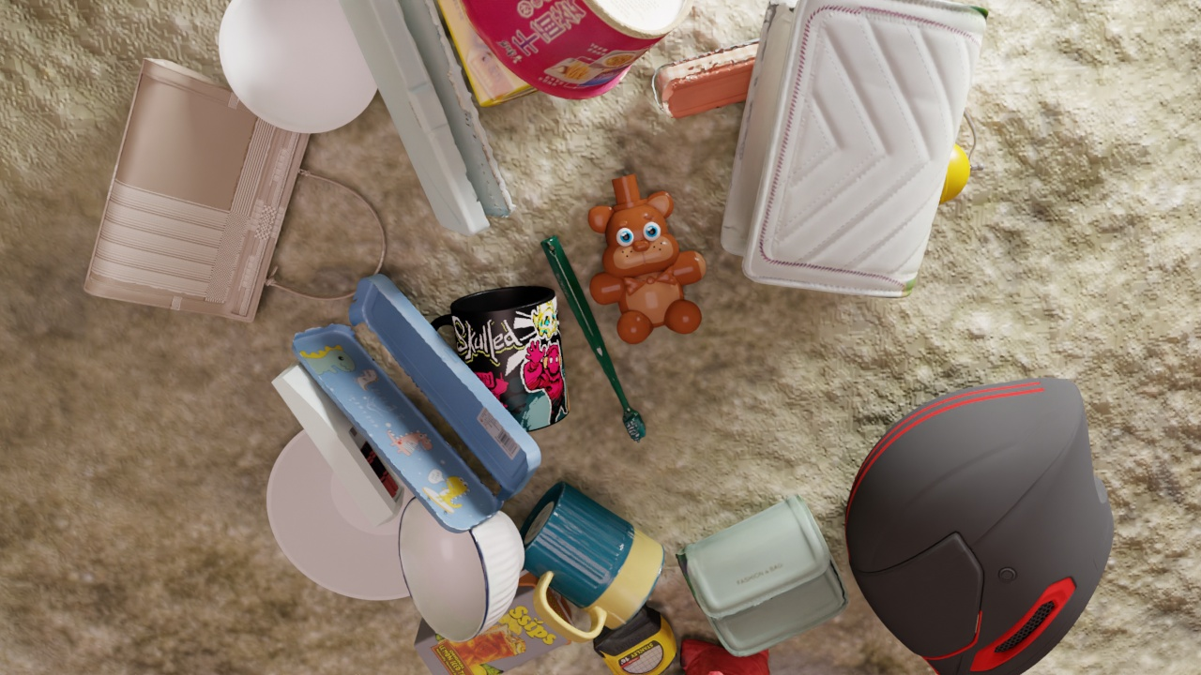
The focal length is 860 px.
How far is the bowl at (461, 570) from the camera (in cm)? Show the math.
Edges: (413, 499), (466, 640)
Physical size ≈ 12.0 cm
Size in the image = √((466 − 413)² + (640 − 499)²) = 151 px
Depth = focal length × physical size ÷ size in the image = 860 × 12.0 ÷ 151 = 68.3 cm
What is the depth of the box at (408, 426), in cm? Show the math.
Edges: (331, 324), (498, 511)
Physical size ≈ 18.9 cm
Size in the image = √((498 − 331)² + (511 − 324)²) = 251 px
Depth = focal length × physical size ÷ size in the image = 860 × 18.9 ÷ 251 = 64.8 cm
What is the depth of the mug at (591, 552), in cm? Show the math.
Edges: (519, 529), (642, 607)
Physical size ≈ 12.1 cm
Size in the image = √((642 − 519)² + (607 − 529)²) = 146 px
Depth = focal length × physical size ÷ size in the image = 860 × 12.1 ÷ 146 = 71.3 cm
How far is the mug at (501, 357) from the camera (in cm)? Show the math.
Edges: (527, 285), (527, 431)
Physical size ≈ 11.6 cm
Size in the image = 431 − 285 = 146 px
Depth = focal length × physical size ÷ size in the image = 860 × 11.6 ÷ 146 = 68.3 cm
